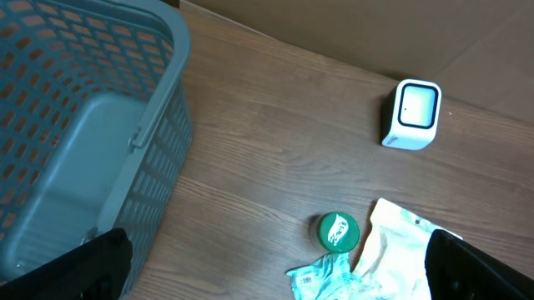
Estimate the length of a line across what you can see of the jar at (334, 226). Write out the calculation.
Actual span ≈ 6.3 cm
Opposite edges: (334, 212), (334, 252)
Apparent span = 252 − 212 = 40 px
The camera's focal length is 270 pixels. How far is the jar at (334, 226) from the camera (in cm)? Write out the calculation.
Distance from the camera = focal length × actual span ÷ apparent span = 270 × 6.3 ÷ 40 = 42.5 cm
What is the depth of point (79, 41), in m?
0.402
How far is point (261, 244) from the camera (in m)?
0.503
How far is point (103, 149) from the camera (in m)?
0.521
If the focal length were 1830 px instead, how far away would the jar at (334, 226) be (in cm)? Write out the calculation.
Distance from the camera = focal length × actual span ÷ apparent span = 1830 × 6.3 ÷ 40 = 288.2 cm
